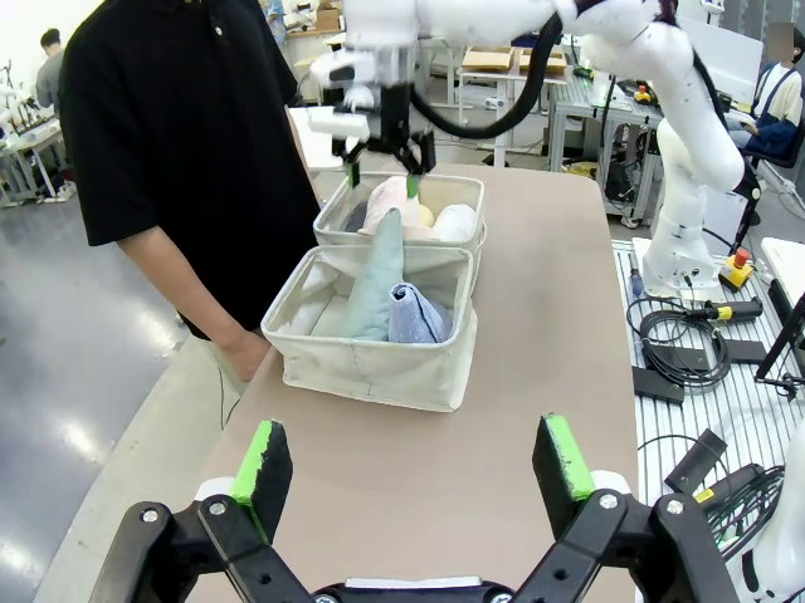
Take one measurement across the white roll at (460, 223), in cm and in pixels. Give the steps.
True span: about 7.3 cm
Endpoints: (437, 219), (475, 227)
Apparent span = sqrt((475 - 437)^2 + (227 - 219)^2) = 39 px
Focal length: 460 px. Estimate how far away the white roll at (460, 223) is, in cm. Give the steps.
Distance from the camera = focal length * true span / apparent span = 460 * 7.3 / 39 = 86.1 cm
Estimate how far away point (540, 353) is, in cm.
70.1
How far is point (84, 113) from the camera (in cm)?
50.1
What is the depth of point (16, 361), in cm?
202.2
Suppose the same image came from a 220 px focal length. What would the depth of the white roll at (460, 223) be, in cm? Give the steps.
Distance from the camera = focal length * true span / apparent span = 220 * 7.3 / 39 = 41.2 cm
